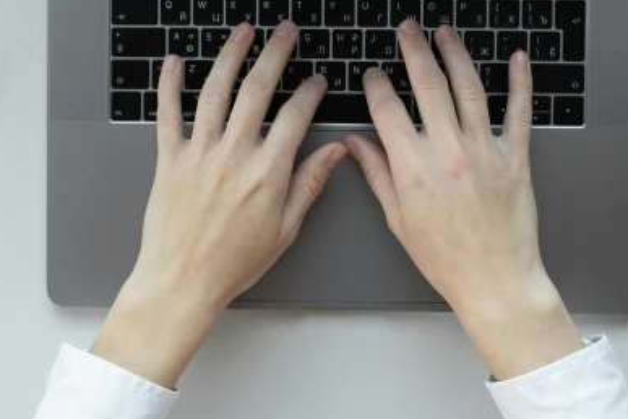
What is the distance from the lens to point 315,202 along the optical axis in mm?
728

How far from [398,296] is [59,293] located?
0.29 m

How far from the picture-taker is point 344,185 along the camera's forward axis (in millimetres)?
727

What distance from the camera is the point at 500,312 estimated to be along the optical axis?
0.67m

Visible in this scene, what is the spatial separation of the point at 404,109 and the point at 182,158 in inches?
7.3

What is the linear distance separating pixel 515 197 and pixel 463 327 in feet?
0.38

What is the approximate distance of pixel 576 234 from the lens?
729 millimetres

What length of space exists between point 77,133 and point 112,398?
22 cm

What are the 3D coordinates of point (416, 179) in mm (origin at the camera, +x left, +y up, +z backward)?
(-81, 24, -682)

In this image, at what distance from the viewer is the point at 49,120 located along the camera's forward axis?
73 centimetres

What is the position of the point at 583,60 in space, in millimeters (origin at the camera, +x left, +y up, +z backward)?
(-226, 125, -725)

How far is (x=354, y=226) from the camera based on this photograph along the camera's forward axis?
0.73 m

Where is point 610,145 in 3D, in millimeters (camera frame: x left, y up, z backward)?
(-249, 54, -724)

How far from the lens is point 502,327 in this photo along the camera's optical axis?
672mm

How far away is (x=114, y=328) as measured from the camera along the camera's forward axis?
690mm

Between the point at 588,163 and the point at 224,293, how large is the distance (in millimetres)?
322

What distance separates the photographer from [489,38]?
725 millimetres

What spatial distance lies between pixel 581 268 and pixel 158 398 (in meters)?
0.37
